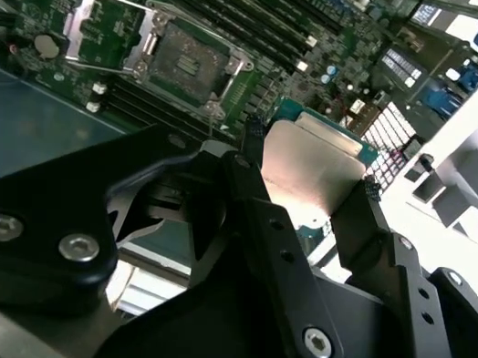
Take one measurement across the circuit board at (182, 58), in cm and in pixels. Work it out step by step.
Physical size ≈ 32.1 cm
Edges: (21, 58), (375, 58)
Size in pixels = 375 - 21 = 354 px
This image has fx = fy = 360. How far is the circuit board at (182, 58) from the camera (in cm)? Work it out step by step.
Distance = focal length * physical size / size in pixels = 360 * 32.1 / 354 = 32.6 cm
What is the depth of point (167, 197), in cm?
10.2
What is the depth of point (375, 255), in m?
0.12
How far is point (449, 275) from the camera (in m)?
0.11
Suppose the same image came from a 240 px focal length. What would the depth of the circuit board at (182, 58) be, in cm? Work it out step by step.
Distance = focal length * physical size / size in pixels = 240 * 32.1 / 354 = 21.8 cm
